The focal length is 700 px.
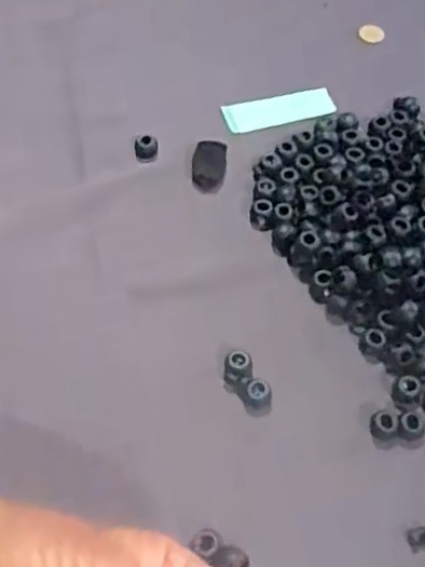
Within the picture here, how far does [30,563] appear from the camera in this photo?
9.59 inches

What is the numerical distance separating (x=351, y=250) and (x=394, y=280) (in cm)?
3.3

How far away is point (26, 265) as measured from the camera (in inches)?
16.76

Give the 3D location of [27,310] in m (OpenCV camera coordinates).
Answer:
(-0.107, 0.016, 0.408)

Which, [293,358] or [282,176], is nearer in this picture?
[293,358]

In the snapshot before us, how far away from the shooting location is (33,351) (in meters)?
0.393

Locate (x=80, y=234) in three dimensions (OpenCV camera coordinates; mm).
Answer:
(-83, -30, 444)

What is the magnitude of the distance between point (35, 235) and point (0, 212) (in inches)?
1.04

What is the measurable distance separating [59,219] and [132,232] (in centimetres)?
4.6

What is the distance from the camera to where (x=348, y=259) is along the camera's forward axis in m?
0.415

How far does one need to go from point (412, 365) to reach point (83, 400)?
7.26 inches

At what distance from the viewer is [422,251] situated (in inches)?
16.42

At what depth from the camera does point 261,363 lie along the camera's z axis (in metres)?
0.403

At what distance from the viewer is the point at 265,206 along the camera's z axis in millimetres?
446

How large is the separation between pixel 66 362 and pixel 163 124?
0.191m

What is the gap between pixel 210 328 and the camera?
41.3cm

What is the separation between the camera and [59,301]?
1.362ft

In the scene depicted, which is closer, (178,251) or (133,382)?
(133,382)

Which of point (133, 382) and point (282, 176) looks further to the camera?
point (282, 176)

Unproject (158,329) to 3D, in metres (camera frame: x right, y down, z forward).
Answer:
(-0.032, 0.028, 0.412)

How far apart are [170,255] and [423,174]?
16.8 cm
